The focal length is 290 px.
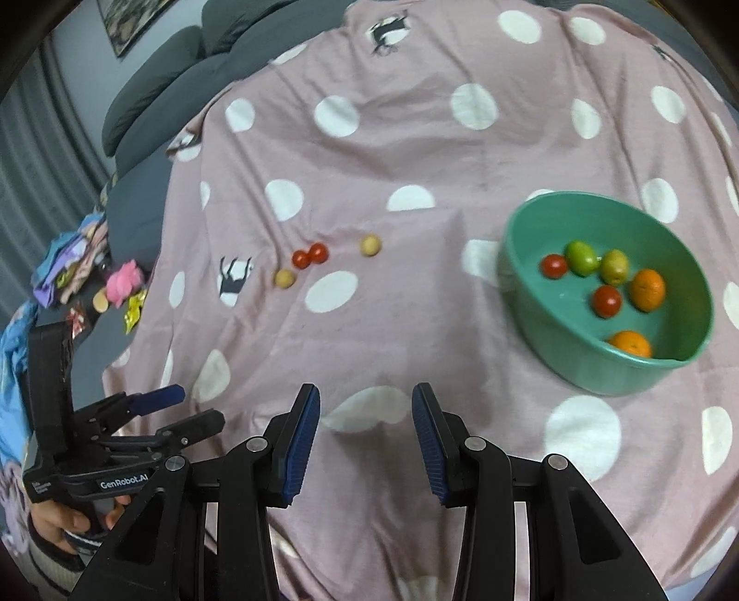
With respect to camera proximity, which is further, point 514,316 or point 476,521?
point 514,316

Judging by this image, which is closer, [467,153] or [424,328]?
[424,328]

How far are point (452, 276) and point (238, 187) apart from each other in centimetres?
37.9

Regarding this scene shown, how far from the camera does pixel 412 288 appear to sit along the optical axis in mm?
304

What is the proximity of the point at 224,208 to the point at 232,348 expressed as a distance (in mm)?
253

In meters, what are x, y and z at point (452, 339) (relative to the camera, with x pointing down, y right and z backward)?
(0.019, 0.073, -0.235)

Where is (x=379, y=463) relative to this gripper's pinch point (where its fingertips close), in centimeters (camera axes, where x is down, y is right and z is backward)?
(6.0, 0.7, -4.1)

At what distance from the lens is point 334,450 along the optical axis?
0.19m

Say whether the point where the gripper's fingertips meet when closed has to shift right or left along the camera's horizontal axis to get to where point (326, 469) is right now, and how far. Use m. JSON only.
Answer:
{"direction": "left", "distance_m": 0.031}

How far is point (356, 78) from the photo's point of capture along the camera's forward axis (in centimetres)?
30.5

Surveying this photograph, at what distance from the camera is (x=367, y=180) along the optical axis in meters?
0.41

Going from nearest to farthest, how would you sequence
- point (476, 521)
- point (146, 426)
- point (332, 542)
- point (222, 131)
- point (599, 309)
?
1. point (476, 521)
2. point (332, 542)
3. point (599, 309)
4. point (146, 426)
5. point (222, 131)

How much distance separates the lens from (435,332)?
253 millimetres

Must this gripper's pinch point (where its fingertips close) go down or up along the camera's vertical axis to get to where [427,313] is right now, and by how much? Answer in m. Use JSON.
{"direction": "up", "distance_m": 0.039}

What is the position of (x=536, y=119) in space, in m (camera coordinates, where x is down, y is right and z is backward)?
(-0.291, 0.248, -0.289)

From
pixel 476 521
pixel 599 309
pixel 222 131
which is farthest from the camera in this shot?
pixel 222 131

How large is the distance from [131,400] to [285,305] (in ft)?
0.74

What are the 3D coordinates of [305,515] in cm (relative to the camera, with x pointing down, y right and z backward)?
(14.7, -4.6, -16.9)

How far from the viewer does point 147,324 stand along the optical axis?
43.2cm

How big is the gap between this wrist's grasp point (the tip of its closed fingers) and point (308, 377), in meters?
0.15

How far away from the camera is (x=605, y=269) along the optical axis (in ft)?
0.70

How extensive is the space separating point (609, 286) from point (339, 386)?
0.889 ft

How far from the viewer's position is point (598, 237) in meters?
0.23

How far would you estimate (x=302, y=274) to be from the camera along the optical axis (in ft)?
1.30

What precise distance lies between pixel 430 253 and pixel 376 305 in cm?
9.3

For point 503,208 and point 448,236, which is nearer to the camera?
point 448,236

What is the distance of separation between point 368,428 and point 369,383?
0.215 ft
